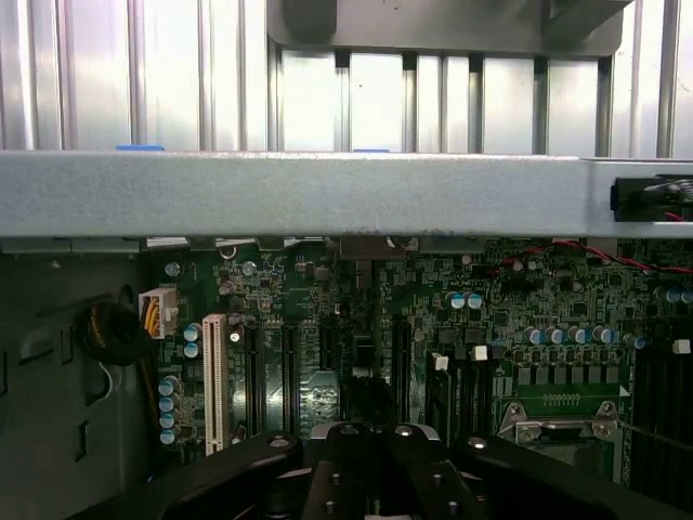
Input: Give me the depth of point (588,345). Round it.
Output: Estimated at 24 centimetres.
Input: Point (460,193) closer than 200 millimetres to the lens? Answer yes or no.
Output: yes
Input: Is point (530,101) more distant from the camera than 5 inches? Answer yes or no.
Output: yes
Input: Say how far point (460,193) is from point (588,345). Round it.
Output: It comes to 21 centimetres.
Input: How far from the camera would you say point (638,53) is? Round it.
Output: 26 centimetres from the camera.
